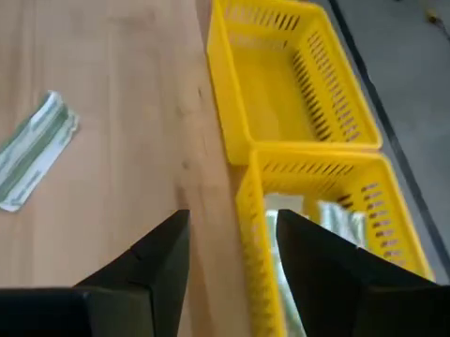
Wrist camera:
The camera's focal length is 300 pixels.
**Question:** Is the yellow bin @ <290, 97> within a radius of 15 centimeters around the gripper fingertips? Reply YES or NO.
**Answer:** NO.

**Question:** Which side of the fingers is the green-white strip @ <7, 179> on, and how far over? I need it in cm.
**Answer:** left by 13.7

